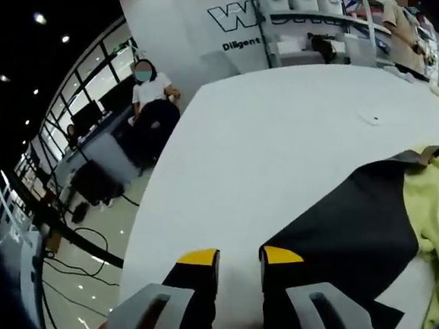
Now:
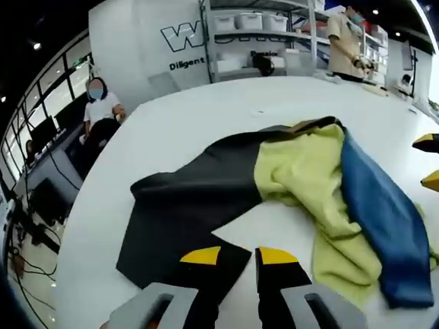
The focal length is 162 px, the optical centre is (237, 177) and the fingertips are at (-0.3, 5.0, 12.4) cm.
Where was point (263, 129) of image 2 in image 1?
[401, 156]
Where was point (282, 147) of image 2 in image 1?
[424, 185]
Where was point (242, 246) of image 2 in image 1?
[398, 309]
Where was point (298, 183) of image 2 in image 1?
out of view
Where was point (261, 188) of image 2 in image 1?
[419, 246]
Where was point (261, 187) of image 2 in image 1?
[419, 245]
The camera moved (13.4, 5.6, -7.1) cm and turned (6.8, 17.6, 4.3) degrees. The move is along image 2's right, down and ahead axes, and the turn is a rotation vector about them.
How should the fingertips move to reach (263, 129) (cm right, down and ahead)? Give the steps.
Same point in image 1: (401, 156)
Lens distortion: too large to triangulate
Depth ≈ 26.7 cm
Right of the camera ≈ 4.6 cm
Down from the camera ≈ -8.2 cm
From the fingertips = (right, down, depth) - fingertips = (4.6, -8.2, 26.7) - (-0.3, 5.0, 12.4) = (4.9, -13.2, 14.3) cm
Would the fingertips close on that exact spot? no
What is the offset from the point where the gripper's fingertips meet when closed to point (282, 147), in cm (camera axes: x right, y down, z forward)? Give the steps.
Same point in image 1: (424, 185)
Lens distortion: too large to triangulate
Depth ≈ 24.6 cm
Right of the camera ≈ 7.3 cm
Down from the camera ≈ -4.8 cm
From the fingertips = (right, down, depth) - fingertips = (7.3, -4.8, 24.6) - (-0.3, 5.0, 12.4) = (7.6, -9.8, 12.2) cm
Would the fingertips close on that exact spot? no
